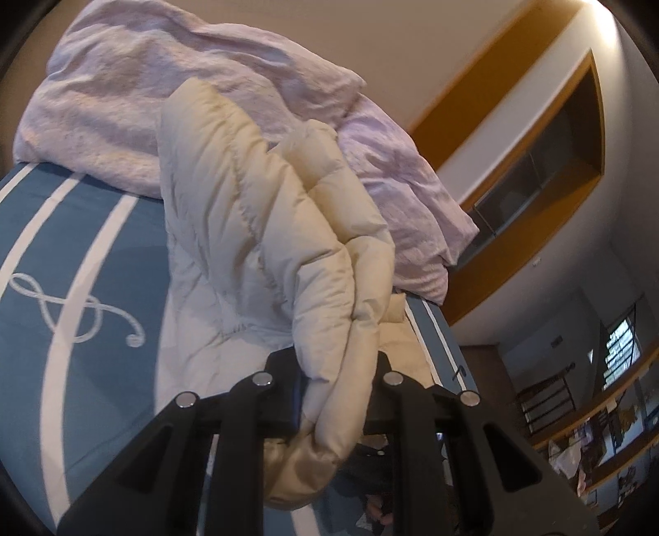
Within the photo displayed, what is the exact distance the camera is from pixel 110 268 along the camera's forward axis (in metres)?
0.233

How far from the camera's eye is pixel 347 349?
0.273 ft

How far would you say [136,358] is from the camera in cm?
20.0

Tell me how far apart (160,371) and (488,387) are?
10.948 feet

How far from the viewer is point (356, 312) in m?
0.091

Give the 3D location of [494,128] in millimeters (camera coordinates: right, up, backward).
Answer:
(505, 431, -560)

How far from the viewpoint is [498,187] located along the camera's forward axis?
3.830 ft

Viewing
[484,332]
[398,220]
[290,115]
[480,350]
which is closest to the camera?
[290,115]

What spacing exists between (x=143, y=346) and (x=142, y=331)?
0.72 inches

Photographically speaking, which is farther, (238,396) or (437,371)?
(437,371)

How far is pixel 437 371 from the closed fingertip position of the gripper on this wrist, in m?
0.528

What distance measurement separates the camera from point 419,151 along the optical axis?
1.912 ft

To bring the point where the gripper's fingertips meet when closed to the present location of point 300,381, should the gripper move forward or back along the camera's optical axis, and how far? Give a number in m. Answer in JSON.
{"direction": "back", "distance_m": 0.052}

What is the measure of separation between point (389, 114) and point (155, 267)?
1.822 ft

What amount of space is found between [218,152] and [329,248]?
6.7 cm

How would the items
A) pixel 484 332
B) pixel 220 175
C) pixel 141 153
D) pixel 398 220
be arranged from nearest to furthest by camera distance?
pixel 220 175, pixel 141 153, pixel 398 220, pixel 484 332

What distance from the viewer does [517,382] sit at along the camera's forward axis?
3166 mm

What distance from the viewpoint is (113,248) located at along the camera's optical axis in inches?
9.78

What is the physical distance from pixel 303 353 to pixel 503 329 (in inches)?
126.75

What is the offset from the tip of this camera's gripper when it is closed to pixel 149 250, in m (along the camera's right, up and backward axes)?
(-0.250, 0.062, -0.160)

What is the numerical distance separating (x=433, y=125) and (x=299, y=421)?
681 millimetres

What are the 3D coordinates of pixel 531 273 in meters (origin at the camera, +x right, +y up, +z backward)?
(1.532, -0.027, -1.452)

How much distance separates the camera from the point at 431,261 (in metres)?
0.635

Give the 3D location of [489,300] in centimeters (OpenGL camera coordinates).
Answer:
(113.9, -21.5, -152.5)

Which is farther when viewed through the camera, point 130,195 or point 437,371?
point 437,371

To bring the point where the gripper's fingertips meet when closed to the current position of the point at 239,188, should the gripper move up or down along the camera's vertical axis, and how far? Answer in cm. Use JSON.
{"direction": "up", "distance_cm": 7.1}

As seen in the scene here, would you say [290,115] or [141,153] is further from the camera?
[290,115]
